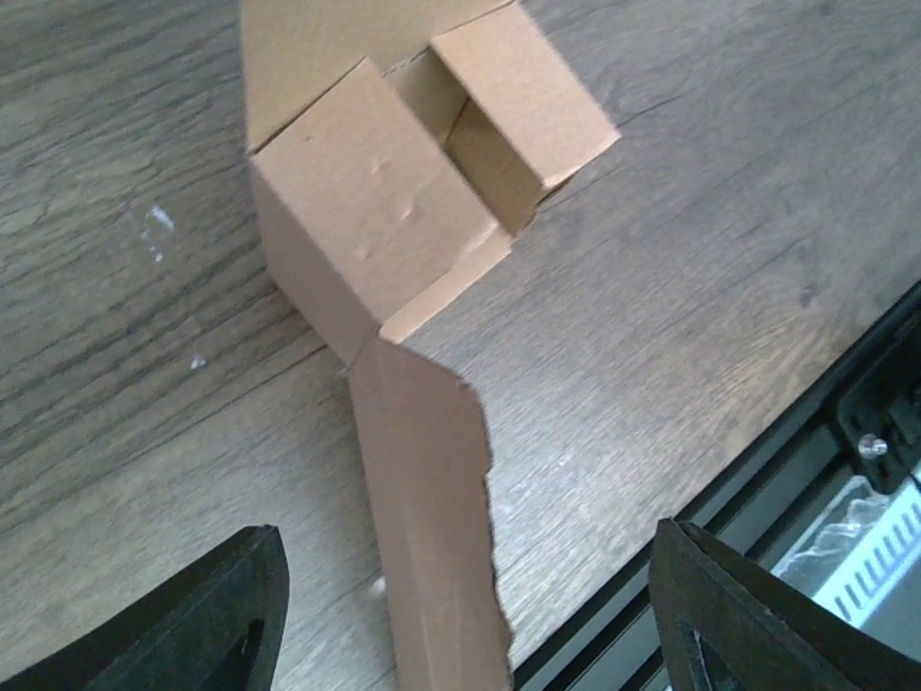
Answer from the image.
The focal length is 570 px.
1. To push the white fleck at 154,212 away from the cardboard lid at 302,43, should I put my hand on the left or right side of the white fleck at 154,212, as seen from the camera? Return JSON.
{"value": "right"}
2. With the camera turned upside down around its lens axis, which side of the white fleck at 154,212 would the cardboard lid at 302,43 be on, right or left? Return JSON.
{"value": "left"}
